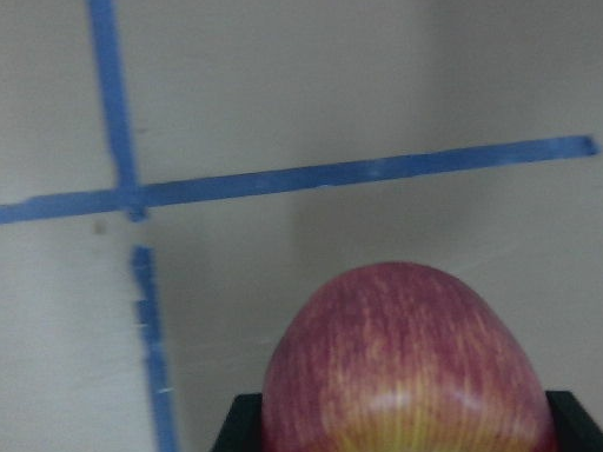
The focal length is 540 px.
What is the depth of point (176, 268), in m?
0.244
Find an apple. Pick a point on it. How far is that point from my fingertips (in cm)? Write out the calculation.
Where the fingertips would meet: pixel (401, 411), depth: about 16.0 cm
Apple: pixel (401, 391), depth: about 13.4 cm
Forward = object depth - fingertip depth = 13.4 - 16.0 = -2.6 cm
Right of the fingertips: about -0.2 cm
Down from the fingertips: about -1.5 cm
Distance = sqrt(forward^2 + right^2 + down^2) = sqrt((-2.6)^2 + (-0.2)^2 + (-1.5)^2) = 3.0 cm
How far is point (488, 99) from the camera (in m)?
0.251
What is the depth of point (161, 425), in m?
0.257
